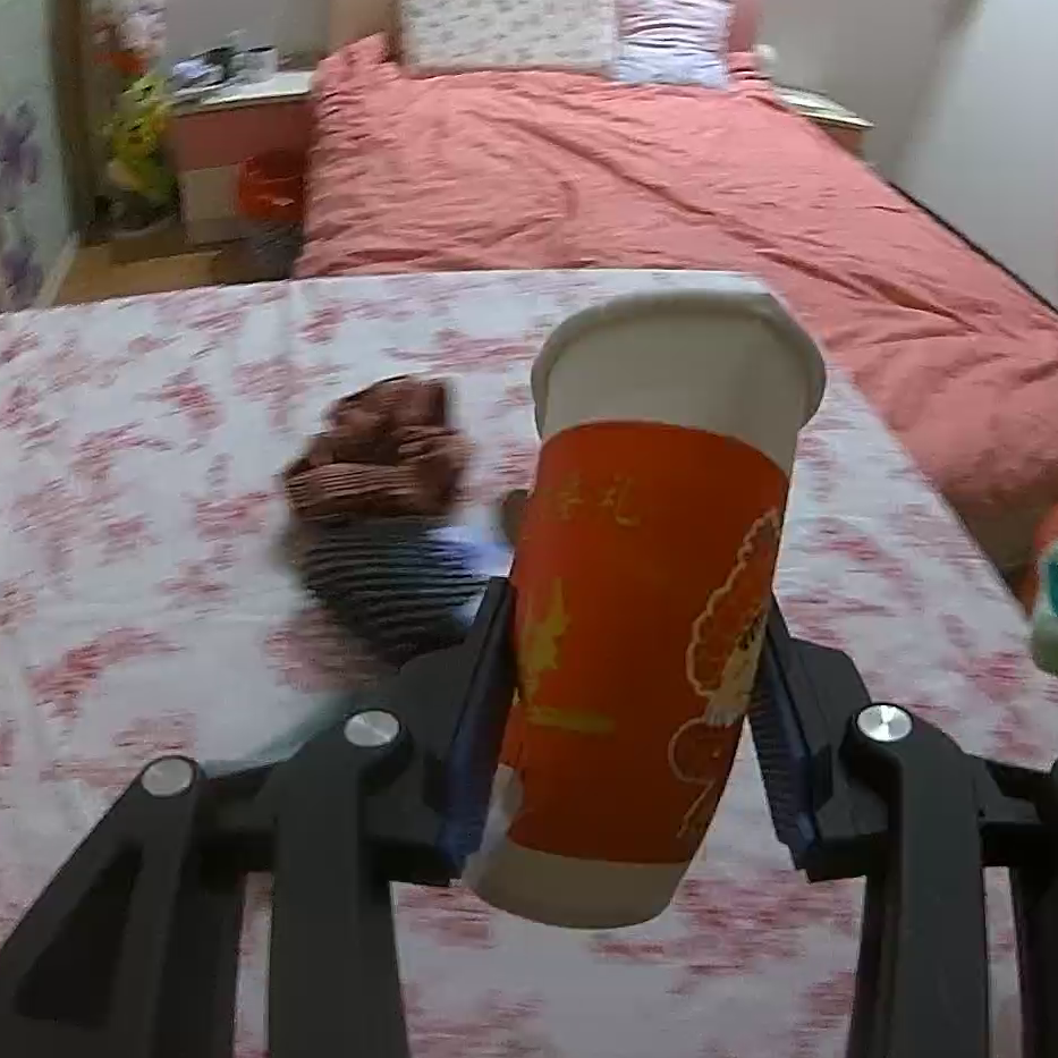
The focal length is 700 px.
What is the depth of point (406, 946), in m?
0.170
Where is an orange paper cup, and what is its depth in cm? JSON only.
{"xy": [675, 408], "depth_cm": 9.5}
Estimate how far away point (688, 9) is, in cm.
202.4
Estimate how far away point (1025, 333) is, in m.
1.195
